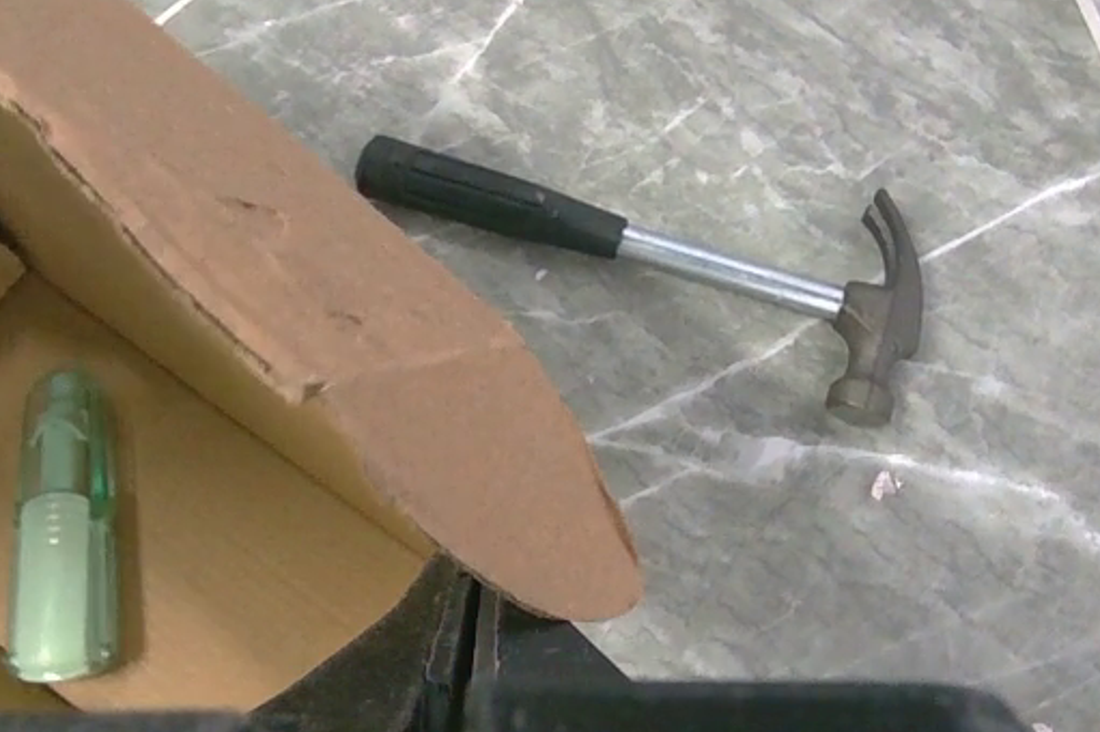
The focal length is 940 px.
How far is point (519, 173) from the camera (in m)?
0.28
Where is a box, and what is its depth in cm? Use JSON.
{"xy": [270, 537], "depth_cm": 26.2}
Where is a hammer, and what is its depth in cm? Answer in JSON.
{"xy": [416, 177], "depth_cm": 27.1}
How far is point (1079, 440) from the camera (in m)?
0.26
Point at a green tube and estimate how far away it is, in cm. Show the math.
Position in the image: (61, 601)
Edges: (63, 371), (63, 679)
Size in the image = 679 − 371 = 308 px
Actual size ≈ 8.6 cm
Depth = focal length × actual size ÷ size in the image = 940 × 8.6 ÷ 308 = 26.2 cm
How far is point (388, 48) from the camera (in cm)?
29.3
